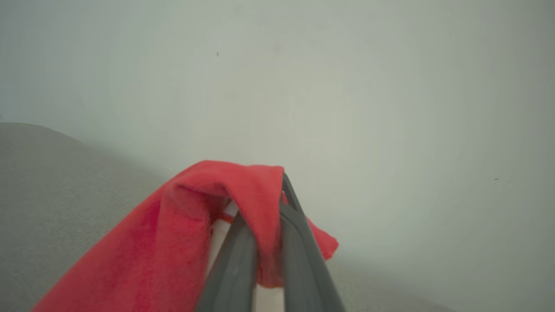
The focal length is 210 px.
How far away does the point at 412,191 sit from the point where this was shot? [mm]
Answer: About 414 mm.
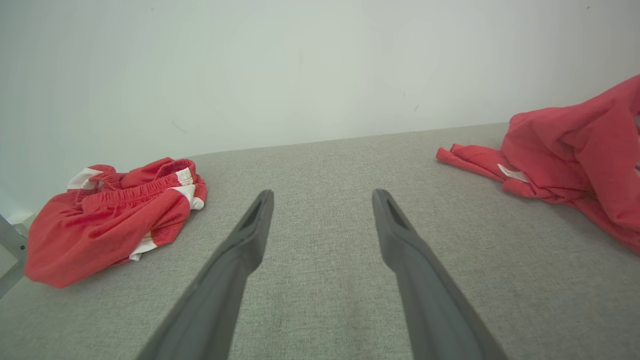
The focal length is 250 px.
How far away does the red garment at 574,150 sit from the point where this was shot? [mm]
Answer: About 213 mm.
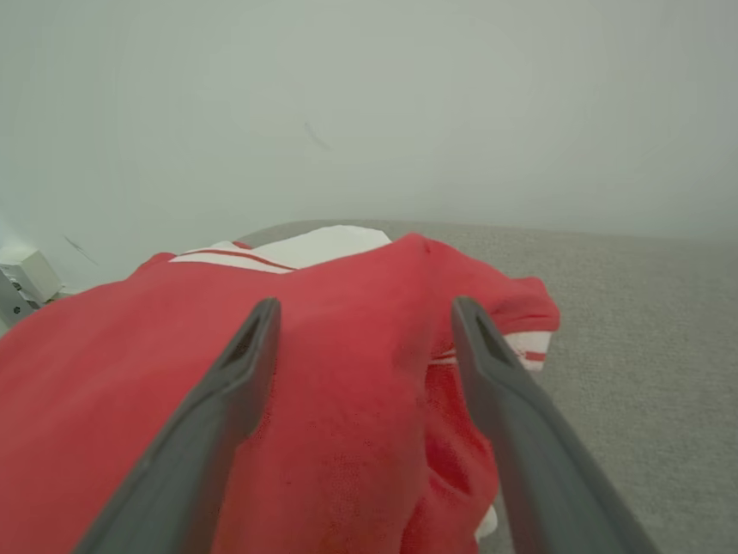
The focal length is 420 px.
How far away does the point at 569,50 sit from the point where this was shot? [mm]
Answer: About 354 mm.
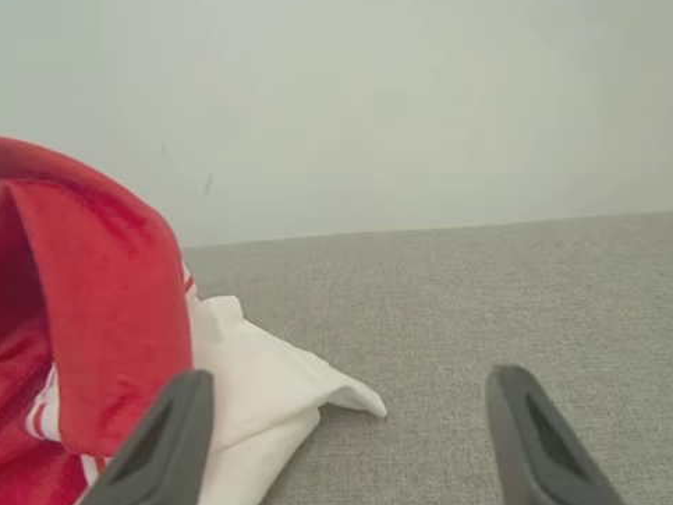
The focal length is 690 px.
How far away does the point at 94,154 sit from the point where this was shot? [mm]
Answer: About 638 mm.
